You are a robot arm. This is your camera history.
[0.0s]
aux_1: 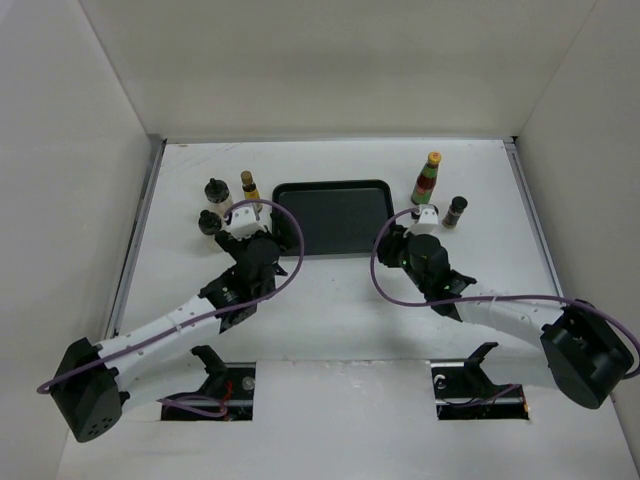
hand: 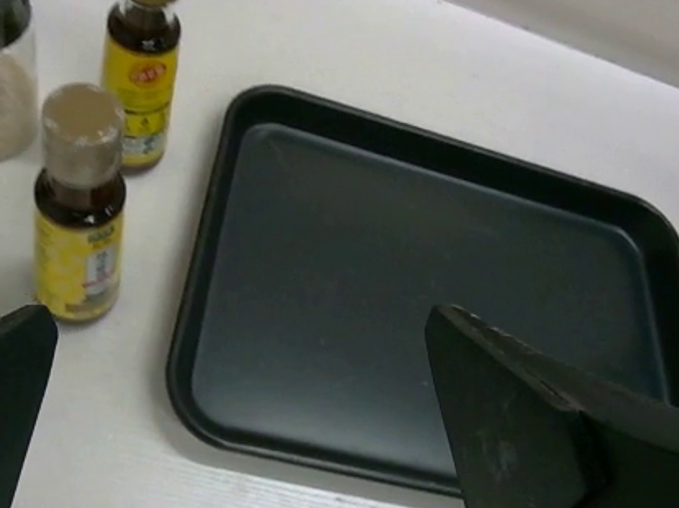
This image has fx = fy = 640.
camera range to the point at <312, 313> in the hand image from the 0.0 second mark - 382 millimeters
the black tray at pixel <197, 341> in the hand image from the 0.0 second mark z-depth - 345 millimeters
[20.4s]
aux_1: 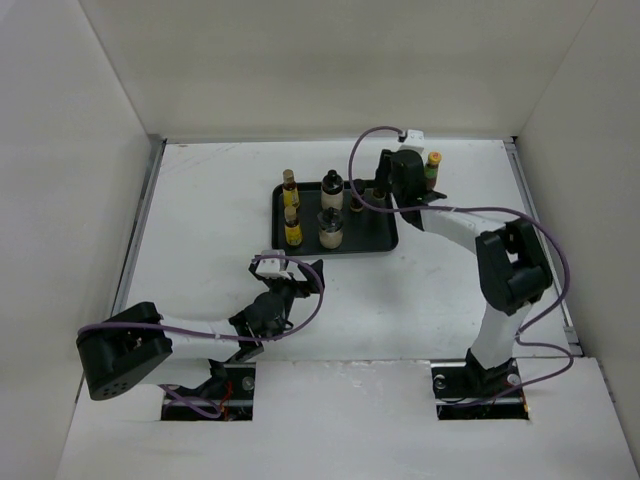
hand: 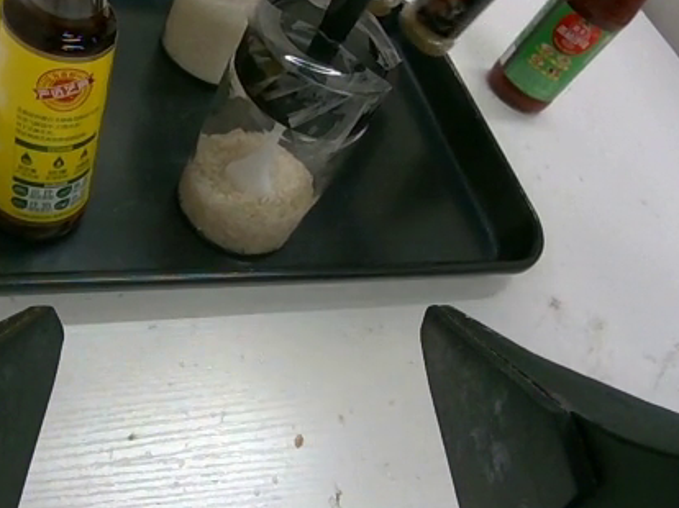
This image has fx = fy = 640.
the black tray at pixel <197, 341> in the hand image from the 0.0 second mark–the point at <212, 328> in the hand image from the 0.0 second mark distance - 12 millimeters
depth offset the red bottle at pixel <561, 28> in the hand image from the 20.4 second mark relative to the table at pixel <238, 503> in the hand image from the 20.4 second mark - 217 millimeters
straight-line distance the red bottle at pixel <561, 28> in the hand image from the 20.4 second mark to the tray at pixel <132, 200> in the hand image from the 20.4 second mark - 328 millimeters
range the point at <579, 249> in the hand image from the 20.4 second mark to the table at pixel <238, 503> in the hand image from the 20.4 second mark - 298 millimeters
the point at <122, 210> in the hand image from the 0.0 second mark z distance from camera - 255 millimeters
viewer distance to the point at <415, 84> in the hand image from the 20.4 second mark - 464 millimeters
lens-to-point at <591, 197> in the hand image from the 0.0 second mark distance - 493 millimeters
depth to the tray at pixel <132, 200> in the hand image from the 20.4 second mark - 297 millimeters
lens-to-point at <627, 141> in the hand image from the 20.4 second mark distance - 567 millimeters
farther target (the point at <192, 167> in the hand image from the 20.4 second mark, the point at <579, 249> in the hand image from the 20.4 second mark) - The point at <579, 249> in the hand image from the 20.4 second mark
